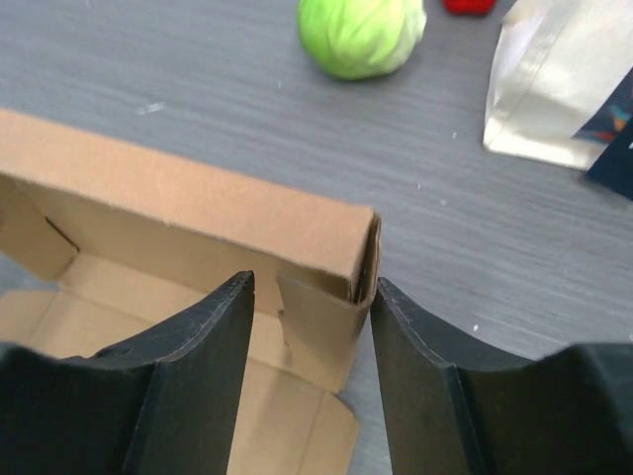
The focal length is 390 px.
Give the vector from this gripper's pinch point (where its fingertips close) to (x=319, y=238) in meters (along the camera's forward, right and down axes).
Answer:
(-0.017, 0.003, -0.017)

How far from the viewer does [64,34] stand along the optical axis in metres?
0.380

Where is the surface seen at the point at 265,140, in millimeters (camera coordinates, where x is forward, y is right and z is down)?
(311, -42, -78)

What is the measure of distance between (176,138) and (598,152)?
1.045 feet

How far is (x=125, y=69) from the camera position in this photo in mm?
355

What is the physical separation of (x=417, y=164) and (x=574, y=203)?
0.372ft

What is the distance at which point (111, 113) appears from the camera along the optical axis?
332mm

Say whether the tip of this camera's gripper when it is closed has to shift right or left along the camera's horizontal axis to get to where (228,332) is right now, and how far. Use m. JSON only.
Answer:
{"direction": "left", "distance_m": 0.022}

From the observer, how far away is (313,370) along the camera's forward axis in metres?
0.213

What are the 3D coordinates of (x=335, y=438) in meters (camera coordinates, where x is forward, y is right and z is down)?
(0.218, 0.010, 0.114)

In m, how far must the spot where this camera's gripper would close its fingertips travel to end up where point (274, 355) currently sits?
0.108

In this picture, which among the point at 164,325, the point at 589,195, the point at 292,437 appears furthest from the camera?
the point at 589,195

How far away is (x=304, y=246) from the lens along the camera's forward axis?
0.430 ft

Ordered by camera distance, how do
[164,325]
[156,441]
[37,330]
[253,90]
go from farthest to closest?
[253,90] → [37,330] → [164,325] → [156,441]

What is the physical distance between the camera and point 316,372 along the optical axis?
212mm

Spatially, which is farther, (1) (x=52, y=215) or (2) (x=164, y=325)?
(1) (x=52, y=215)

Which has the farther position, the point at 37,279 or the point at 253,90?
the point at 253,90

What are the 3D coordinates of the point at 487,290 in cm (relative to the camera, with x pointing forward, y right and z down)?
(25.1, 11.0, 3.5)

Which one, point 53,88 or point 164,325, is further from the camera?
point 53,88

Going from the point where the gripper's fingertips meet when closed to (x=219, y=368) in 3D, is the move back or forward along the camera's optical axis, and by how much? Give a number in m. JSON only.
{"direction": "back", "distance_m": 0.051}

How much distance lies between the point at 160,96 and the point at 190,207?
24.5 centimetres

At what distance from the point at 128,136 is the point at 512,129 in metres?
0.305

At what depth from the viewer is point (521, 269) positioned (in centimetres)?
25.5

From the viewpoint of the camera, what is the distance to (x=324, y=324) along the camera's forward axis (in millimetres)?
159

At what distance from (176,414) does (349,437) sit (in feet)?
0.573

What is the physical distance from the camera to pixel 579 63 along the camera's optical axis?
0.733 ft

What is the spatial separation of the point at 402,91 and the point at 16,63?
362 mm
